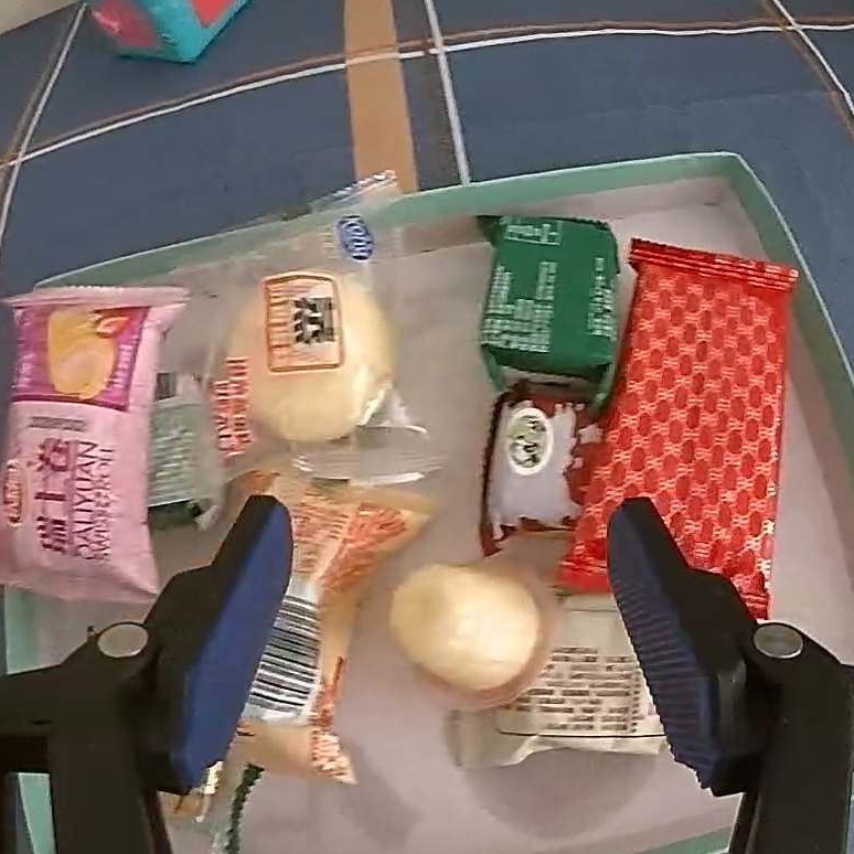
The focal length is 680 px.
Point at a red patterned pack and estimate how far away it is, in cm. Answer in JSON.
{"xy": [685, 414], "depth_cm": 19.2}
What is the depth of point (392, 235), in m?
0.257
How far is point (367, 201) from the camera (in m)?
0.240
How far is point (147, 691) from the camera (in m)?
0.067
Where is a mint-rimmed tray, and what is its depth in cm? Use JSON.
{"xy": [835, 545], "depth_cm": 19.7}
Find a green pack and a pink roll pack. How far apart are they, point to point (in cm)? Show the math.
Green pack: at (547, 298), depth ≈ 21.2 cm
Pink roll pack: at (84, 425), depth ≈ 17.7 cm
Gap across the image ≈ 14.3 cm
Depth gap = 21.2 - 17.7 = 3.5 cm
Distance = √(gap across the image² + depth gap²) = √(14.3² + 3.5²) = 14.7 cm
